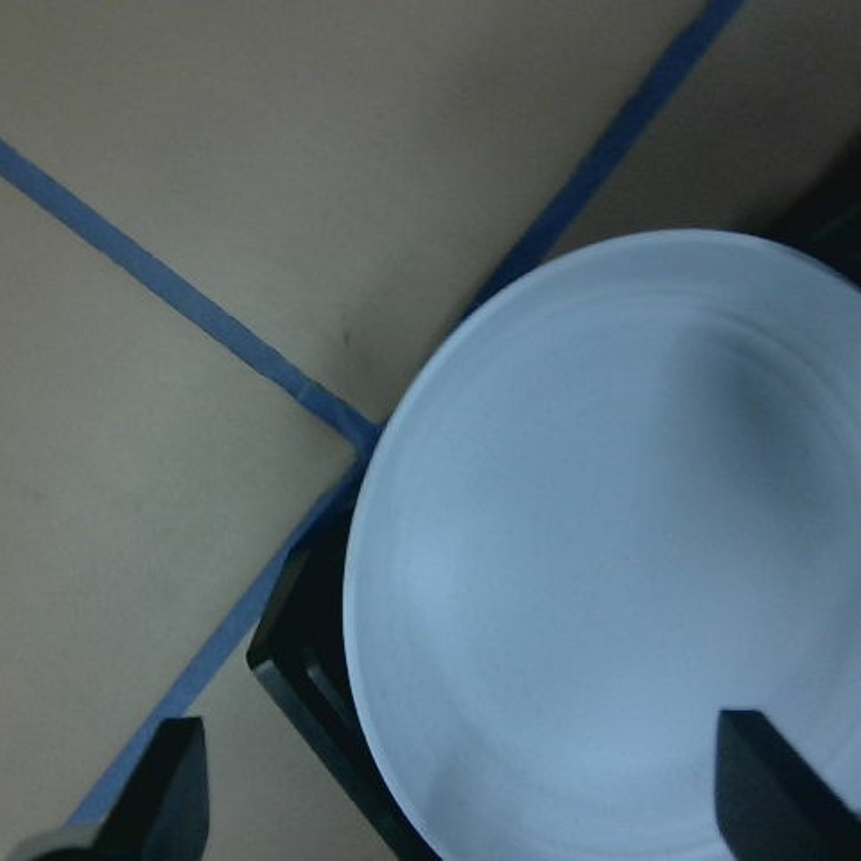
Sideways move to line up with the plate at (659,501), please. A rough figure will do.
Roughly 3 in to the right for the plate at (659,501).

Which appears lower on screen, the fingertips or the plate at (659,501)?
In the picture, the fingertips appear lower than the plate at (659,501).

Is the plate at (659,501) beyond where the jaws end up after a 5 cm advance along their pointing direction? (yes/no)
yes

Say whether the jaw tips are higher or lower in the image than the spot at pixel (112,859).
The jaw tips are higher in the image.

